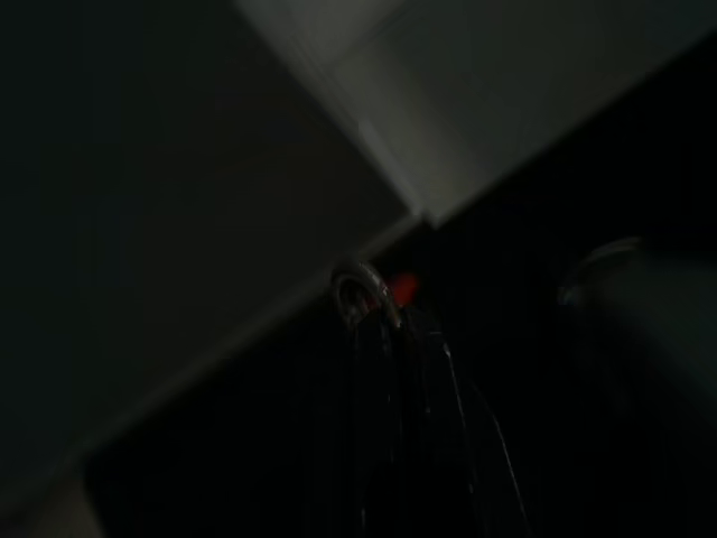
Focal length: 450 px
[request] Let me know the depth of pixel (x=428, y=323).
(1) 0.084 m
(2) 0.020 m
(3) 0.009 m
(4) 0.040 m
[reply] (1)
